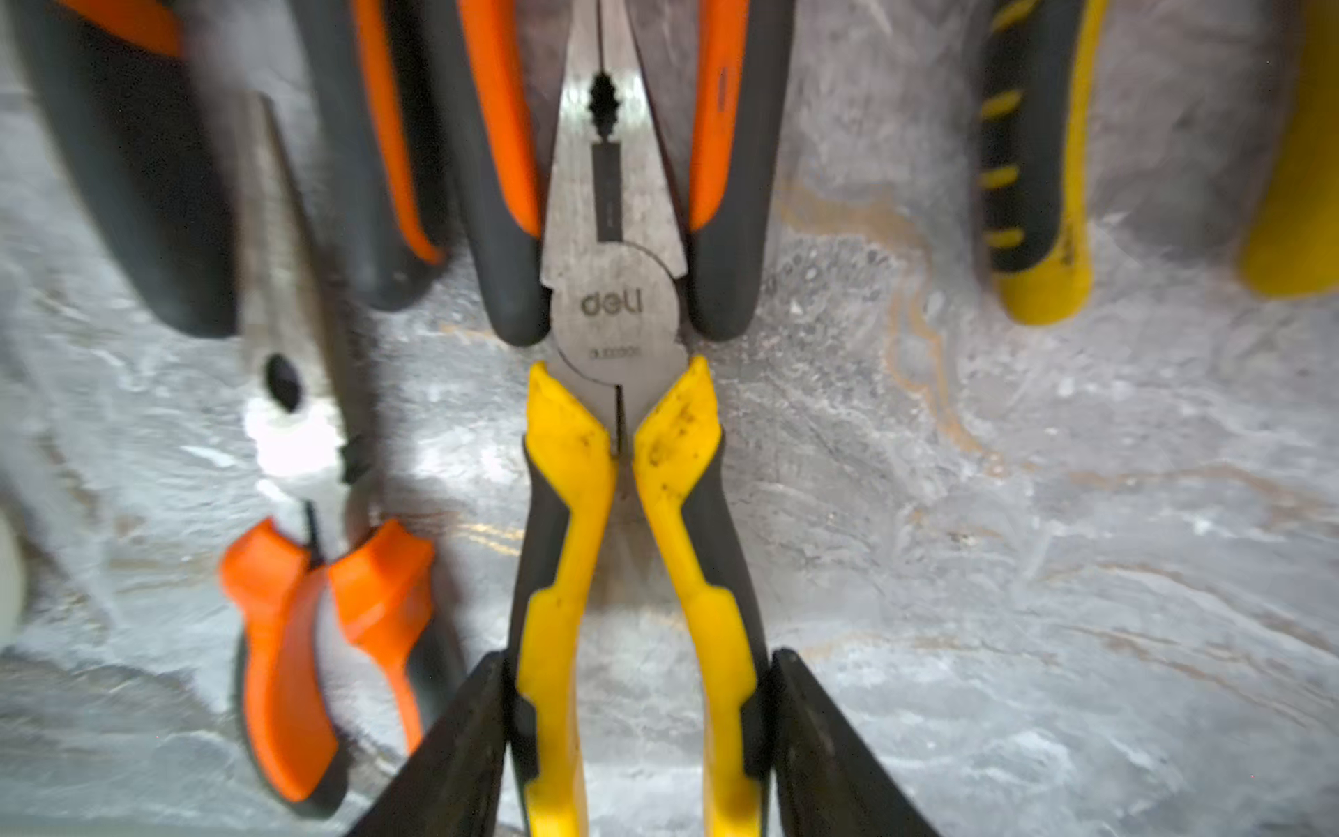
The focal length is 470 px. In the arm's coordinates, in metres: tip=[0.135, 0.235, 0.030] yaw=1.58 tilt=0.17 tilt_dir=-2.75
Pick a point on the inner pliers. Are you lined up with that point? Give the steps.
Inner pliers: at (318, 545)
Going straight down, the gripper lands at: (653, 603)
Gap right in the image: about -0.071 m
Gap up in the image: about 0.022 m
Image right, in the arm's axes = (cos(yaw), sin(yaw)) = (cos(1.58), sin(1.58)) = (-0.009, 1.000)
Image up, in the arm's axes = (-sin(yaw), cos(yaw)) = (-1.000, -0.009)
Move = gap right * image right + gap up * image up = -0.071 * (-0.009, 1.000) + 0.022 * (-1.000, -0.009) = (-0.021, -0.071) m
New position = tip + move = (0.135, 0.235) + (-0.021, -0.071) = (0.114, 0.164) m
Length of the move = sqrt((-0.021)^2 + (-0.071)^2) = 0.074 m
Lined up (within 0.02 m)? 0.074 >= 0.02, so no
